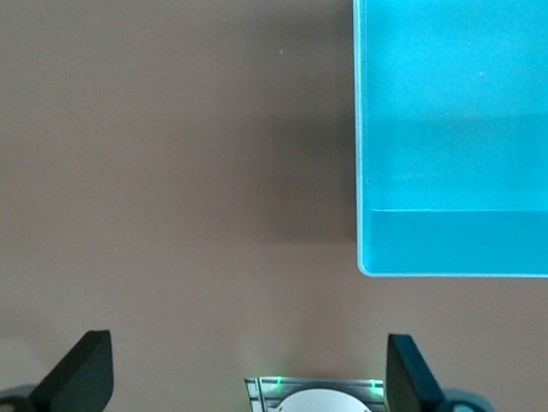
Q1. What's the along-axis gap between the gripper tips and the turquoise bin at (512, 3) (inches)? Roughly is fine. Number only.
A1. 10

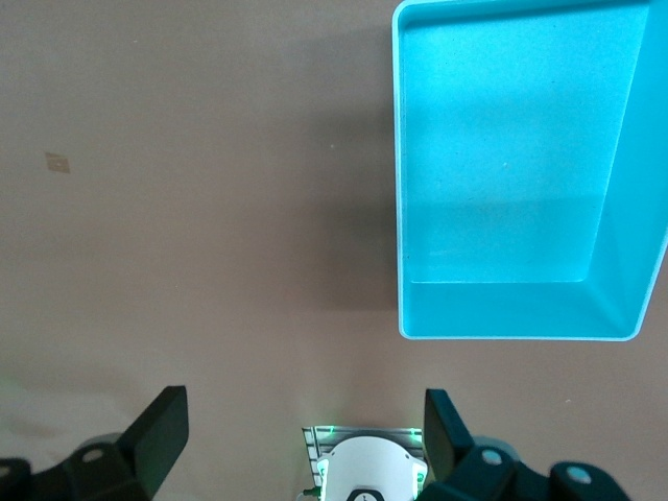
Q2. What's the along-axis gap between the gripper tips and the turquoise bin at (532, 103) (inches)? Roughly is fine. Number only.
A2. 10

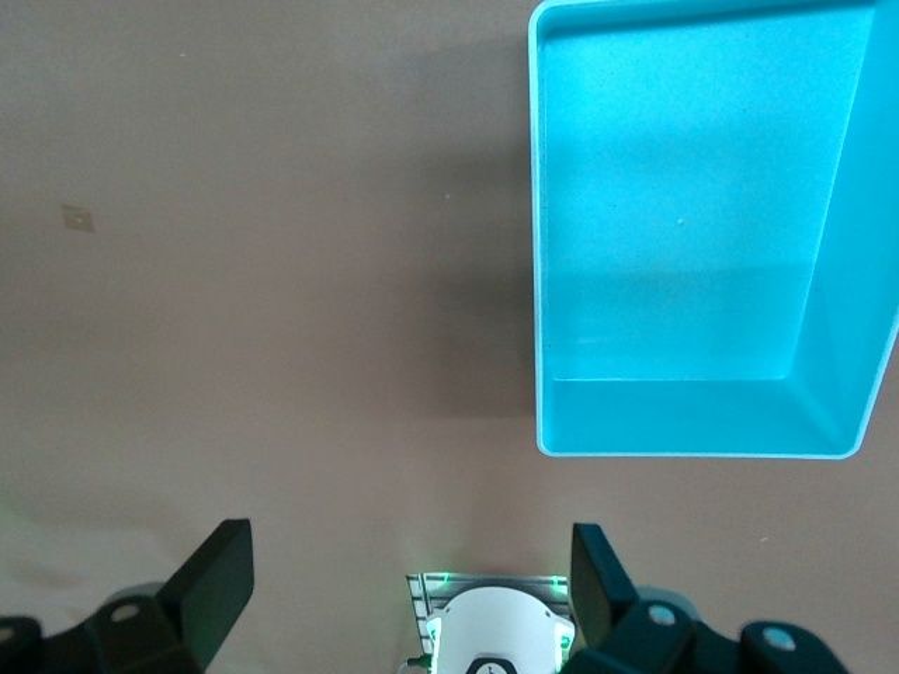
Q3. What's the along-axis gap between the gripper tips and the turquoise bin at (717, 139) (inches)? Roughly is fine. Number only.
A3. 10

